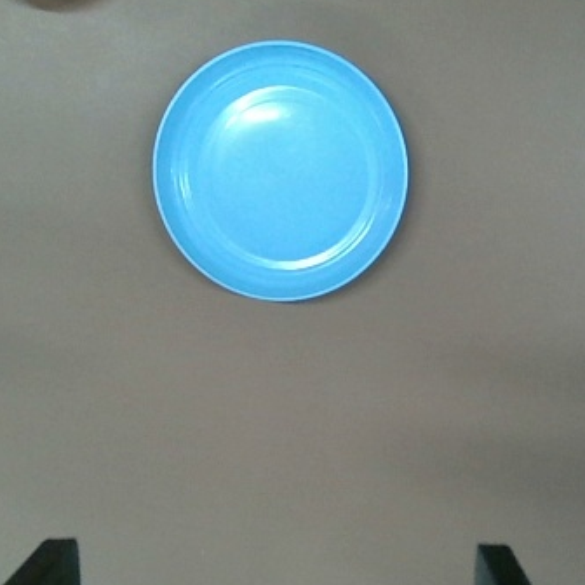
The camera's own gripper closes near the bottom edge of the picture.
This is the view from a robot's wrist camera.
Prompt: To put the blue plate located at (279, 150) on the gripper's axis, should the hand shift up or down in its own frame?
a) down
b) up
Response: b)

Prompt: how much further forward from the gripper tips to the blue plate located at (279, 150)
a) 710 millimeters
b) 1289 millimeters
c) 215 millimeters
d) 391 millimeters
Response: d)

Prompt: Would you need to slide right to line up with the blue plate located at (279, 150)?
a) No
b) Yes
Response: a)

